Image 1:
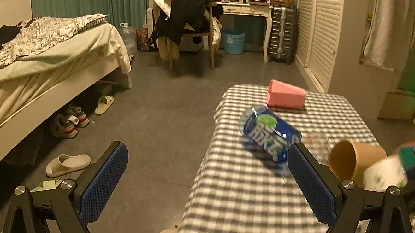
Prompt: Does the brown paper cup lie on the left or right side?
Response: Right

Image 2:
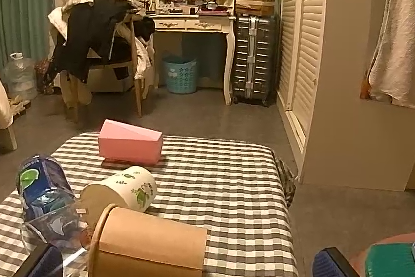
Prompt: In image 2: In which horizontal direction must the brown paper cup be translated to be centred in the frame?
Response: Right

